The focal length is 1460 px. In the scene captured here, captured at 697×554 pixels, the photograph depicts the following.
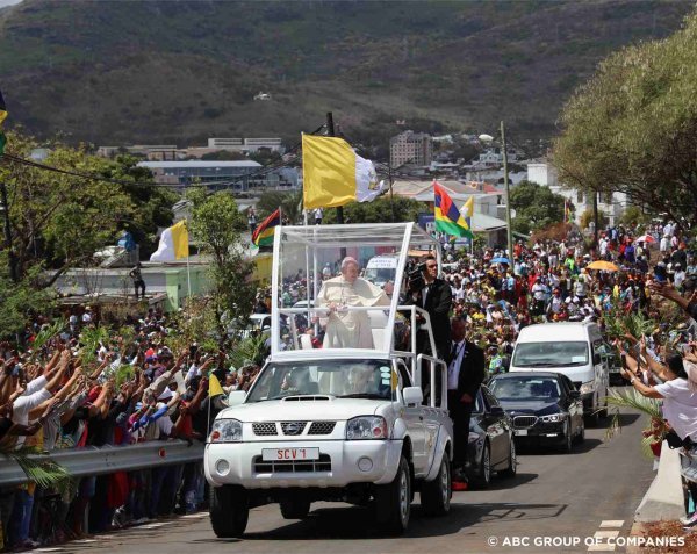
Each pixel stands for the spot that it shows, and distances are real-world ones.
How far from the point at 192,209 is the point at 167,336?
10.2 metres

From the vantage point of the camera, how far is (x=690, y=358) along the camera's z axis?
13.1 m

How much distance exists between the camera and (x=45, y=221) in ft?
189

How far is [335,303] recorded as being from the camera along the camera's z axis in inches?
647

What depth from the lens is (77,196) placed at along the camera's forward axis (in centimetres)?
5816

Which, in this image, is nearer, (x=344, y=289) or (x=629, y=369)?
(x=629, y=369)

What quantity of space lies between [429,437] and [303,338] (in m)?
2.00

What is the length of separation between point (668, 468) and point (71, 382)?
18.7 ft

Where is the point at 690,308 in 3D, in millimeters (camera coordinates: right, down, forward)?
(3000, 275, 12836)

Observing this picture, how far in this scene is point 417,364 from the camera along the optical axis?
1573 cm

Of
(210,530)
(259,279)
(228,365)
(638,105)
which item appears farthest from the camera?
(259,279)

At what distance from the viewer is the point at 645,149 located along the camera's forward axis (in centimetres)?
3897

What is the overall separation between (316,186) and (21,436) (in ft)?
43.4

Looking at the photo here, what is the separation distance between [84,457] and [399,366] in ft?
11.1

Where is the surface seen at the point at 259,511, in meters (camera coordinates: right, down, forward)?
(-1.06, 2.80, 17.47)

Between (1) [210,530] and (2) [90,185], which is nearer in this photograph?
(1) [210,530]

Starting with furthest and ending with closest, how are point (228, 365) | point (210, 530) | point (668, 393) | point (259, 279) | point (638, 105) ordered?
point (259, 279) > point (638, 105) > point (228, 365) > point (210, 530) > point (668, 393)

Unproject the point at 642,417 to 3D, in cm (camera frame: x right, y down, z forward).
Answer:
(680, 324, 3378)

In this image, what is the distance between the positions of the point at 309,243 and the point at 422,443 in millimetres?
3610

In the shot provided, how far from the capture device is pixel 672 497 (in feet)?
44.5

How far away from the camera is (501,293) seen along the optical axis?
47.3 meters

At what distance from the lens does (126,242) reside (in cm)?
6147
